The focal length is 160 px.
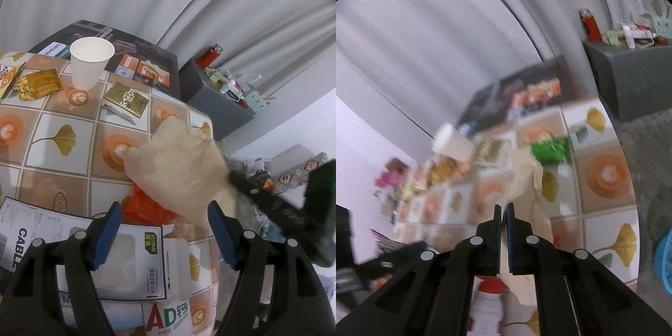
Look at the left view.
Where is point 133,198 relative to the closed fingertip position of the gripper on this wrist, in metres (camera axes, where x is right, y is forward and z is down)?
(-0.046, 0.087, 0.011)

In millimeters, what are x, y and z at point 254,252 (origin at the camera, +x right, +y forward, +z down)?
(43, 62, 42)

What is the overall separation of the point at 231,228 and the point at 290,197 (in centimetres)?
166.8

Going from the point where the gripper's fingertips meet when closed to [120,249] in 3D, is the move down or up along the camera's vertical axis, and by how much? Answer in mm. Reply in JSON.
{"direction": "down", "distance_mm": 44}

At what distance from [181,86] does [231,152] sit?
0.75 m

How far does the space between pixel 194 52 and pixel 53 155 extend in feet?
2.98

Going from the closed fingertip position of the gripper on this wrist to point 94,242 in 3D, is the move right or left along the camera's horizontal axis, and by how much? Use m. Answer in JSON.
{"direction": "left", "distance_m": 0.036}

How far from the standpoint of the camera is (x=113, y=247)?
128 millimetres

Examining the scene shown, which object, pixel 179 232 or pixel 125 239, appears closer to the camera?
pixel 125 239

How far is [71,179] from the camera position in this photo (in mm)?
181

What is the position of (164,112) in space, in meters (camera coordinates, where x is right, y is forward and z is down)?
(-0.008, 0.325, -0.117)

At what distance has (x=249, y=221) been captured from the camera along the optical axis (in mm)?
1173

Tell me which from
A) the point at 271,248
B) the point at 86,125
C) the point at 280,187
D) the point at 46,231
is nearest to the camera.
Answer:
the point at 271,248

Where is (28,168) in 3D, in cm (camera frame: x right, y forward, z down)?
(-18.2, 14.9, 0.2)

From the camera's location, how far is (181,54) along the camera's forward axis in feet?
2.49

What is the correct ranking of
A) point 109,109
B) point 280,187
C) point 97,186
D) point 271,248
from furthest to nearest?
point 280,187 > point 109,109 > point 97,186 > point 271,248

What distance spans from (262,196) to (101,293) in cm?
18.2

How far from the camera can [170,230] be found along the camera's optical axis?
0.17 meters

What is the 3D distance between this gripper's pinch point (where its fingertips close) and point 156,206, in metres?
0.10

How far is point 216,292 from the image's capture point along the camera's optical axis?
232 millimetres

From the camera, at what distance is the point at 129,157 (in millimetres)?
223

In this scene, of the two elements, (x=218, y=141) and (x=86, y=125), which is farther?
(x=218, y=141)

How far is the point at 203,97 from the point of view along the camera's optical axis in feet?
2.64

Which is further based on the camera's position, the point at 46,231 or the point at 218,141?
the point at 218,141

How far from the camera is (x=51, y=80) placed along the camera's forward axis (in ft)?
0.62

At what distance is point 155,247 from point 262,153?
155.5 cm

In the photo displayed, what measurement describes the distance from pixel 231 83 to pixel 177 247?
2.902ft
